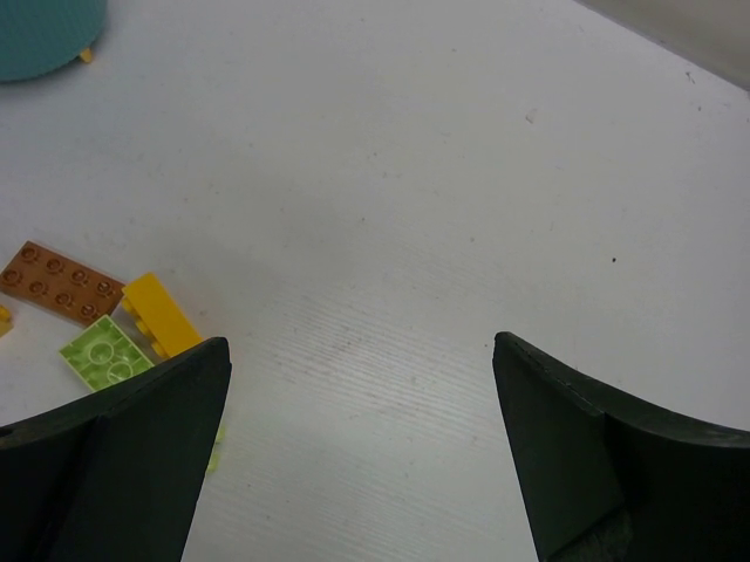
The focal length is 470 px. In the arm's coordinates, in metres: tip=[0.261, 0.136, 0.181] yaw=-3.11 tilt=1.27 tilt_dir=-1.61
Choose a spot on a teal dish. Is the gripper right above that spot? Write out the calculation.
Teal dish: at (45, 34)
Going straight down, the gripper lands at: (315, 407)
Offset right in the picture: about -0.181 m
Offset up in the picture: about 0.215 m
Picture right, in the arm's axes = (cos(yaw), sin(yaw)) = (cos(-3.11), sin(-3.11)) = (-1.000, -0.032)
Picture up, in the arm's axes = (-sin(yaw), cos(yaw)) = (0.032, -1.000)
Move = offset right * picture right + offset up * picture up = -0.181 * (-1.000, -0.032) + 0.215 * (0.032, -1.000) = (0.188, -0.209) m
Goal = tip + move = (0.261, 0.136) + (0.188, -0.209) = (0.449, -0.073) m
Distance to move = sqrt(0.188^2 + (-0.209)^2) = 0.281 m
Lined up (within 0.02 m)? 0.281 >= 0.02, so no
